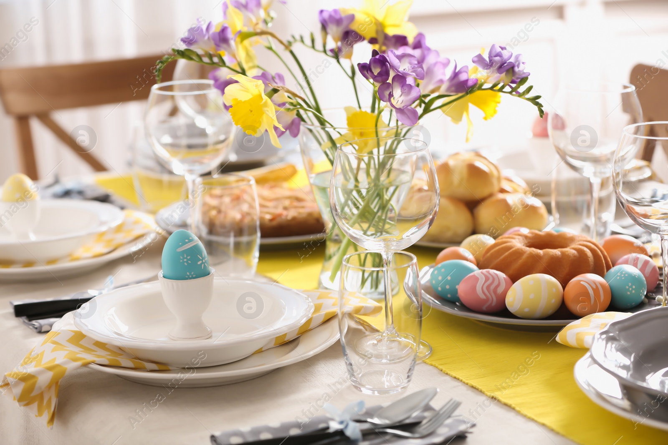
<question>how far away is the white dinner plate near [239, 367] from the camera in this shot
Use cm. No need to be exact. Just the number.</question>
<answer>101</answer>
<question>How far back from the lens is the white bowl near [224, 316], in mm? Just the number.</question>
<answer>1132</answer>
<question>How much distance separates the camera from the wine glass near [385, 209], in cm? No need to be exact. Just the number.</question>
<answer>107</answer>
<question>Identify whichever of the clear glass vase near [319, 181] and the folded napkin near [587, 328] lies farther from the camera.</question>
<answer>clear glass vase</answer>
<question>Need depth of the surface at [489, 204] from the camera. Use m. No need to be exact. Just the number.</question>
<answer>1.39</answer>
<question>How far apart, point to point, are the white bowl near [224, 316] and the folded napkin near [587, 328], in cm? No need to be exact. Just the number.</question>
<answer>39</answer>
